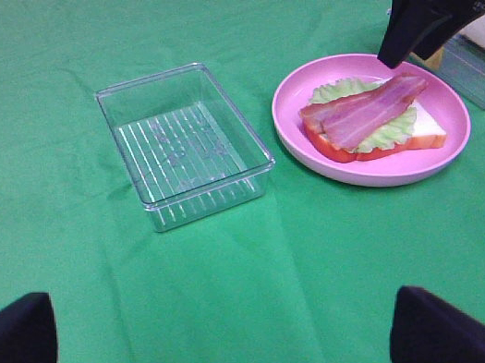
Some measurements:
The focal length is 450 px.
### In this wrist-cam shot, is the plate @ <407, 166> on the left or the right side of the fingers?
Right

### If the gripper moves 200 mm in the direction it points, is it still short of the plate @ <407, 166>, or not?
Yes

